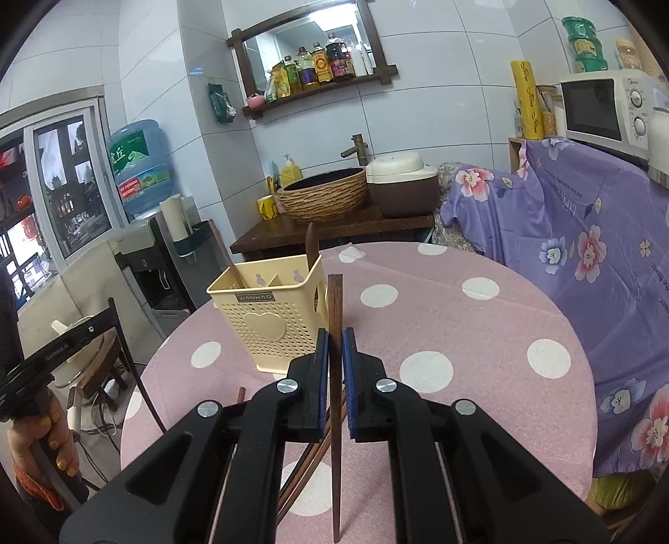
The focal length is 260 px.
### Which sits closer to the camera, point <398, 161> or the pink polka-dot table located at <460, 326>, in this frame?
the pink polka-dot table located at <460, 326>

### From the camera's point of view, how much farther is point <301, 269> than point <375, 432>?
approximately 10.4 in

### Tell me how far into the scene the brown wooden chopstick located at <335, 306> sits, measured from the camera.
approximately 5.0 in

### Point <264, 371> is how far from the camera?
approximately 14.2 in

